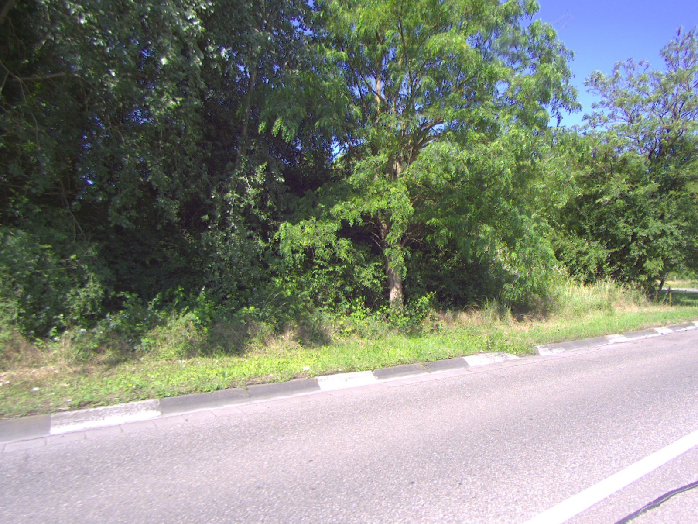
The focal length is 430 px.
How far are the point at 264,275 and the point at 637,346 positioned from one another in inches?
351

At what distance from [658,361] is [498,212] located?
221 inches

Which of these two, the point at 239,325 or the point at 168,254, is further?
the point at 168,254

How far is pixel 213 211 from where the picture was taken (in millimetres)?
10842

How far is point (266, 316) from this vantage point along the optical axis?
985 centimetres

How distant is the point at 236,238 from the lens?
414 inches

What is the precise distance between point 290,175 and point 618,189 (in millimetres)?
14709

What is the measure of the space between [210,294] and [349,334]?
11.8 feet

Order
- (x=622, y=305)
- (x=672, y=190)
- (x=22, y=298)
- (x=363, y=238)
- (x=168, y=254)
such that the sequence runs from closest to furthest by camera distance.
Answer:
1. (x=22, y=298)
2. (x=168, y=254)
3. (x=363, y=238)
4. (x=622, y=305)
5. (x=672, y=190)

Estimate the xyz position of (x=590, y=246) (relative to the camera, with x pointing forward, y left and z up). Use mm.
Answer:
(20892, -11566, 710)

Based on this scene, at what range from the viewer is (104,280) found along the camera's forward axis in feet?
31.8

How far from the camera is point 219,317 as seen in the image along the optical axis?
353 inches

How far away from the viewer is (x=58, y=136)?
8428 millimetres

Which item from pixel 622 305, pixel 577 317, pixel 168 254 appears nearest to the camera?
pixel 168 254

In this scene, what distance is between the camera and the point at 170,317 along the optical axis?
8645 mm

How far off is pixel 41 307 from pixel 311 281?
6.31 meters

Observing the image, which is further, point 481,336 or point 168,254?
point 168,254

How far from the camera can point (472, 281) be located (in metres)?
15.8

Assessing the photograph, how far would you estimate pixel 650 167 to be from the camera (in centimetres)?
2159

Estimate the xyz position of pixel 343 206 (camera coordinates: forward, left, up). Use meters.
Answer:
(11.43, 0.16, 1.42)

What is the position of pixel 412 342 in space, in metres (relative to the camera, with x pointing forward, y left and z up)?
(8.38, -1.23, -1.50)

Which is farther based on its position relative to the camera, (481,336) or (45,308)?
(481,336)

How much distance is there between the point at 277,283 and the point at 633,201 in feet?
58.0
